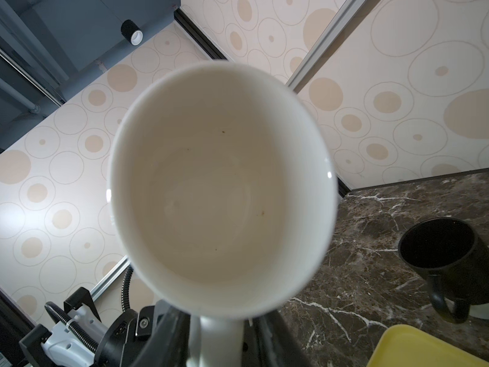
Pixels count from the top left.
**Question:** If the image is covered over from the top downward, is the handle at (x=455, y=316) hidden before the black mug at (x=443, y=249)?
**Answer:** No

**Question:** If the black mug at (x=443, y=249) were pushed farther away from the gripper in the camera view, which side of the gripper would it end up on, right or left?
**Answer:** Right

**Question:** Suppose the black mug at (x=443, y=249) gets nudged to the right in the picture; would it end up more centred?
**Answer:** No

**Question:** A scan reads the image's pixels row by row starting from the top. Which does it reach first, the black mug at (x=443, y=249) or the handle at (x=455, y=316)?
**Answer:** The black mug

